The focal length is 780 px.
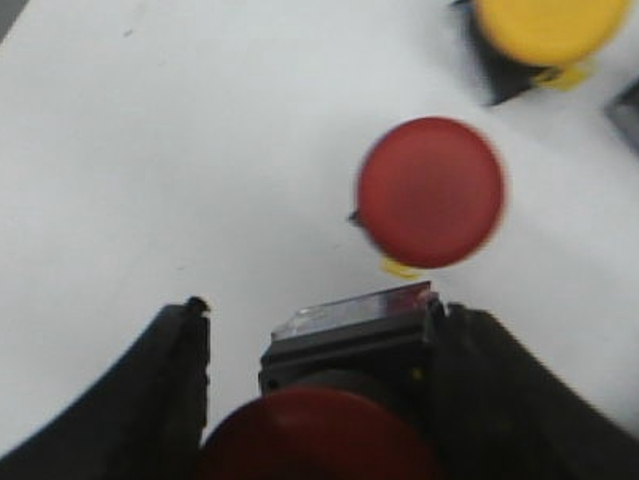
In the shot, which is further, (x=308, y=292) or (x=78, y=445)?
(x=308, y=292)

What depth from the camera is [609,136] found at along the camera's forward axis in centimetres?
26.6

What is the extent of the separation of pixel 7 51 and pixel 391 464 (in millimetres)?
233

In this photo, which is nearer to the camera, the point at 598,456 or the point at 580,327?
the point at 598,456

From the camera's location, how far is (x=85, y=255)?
0.28 metres

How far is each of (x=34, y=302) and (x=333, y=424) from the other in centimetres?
20.4

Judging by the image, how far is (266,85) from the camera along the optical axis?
0.890 feet

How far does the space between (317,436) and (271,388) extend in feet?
0.04

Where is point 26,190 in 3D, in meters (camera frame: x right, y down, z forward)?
(-0.103, -0.017, 0.276)

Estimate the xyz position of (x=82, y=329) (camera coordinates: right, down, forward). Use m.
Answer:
(-0.082, 0.031, 0.277)

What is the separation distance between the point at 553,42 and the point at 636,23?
0.298ft

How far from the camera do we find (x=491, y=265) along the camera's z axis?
0.885 feet

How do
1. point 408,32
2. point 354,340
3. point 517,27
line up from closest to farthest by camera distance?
point 354,340, point 517,27, point 408,32

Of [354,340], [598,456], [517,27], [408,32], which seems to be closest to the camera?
[598,456]

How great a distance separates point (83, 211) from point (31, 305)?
0.04 m

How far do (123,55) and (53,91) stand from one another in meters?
0.03

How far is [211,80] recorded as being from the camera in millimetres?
272

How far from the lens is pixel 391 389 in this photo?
4.59 inches

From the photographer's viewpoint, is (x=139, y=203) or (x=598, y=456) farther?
(x=139, y=203)

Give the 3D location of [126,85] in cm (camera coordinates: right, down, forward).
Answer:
(-6.8, -5.4, 27.4)

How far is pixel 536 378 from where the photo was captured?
0.09 meters

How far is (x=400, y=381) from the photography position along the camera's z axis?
0.11m

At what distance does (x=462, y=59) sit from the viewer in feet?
0.88
